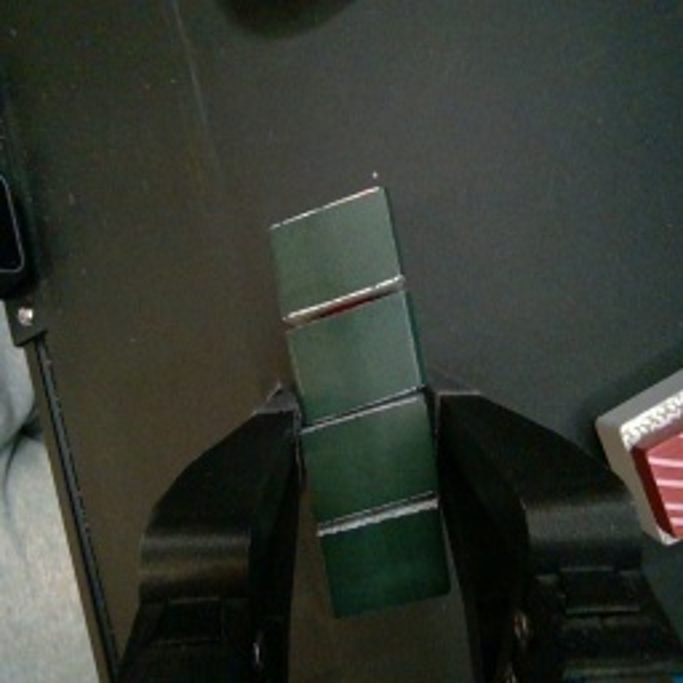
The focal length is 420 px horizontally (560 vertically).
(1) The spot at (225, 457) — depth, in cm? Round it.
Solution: Close to 9 centimeters.
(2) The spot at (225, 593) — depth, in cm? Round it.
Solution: Close to 7 centimeters.
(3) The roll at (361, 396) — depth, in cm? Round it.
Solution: Close to 12 centimeters.
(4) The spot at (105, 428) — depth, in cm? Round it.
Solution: Close to 22 centimeters.
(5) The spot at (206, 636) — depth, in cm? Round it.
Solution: Close to 7 centimeters.
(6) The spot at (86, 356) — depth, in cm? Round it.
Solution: Close to 22 centimeters.
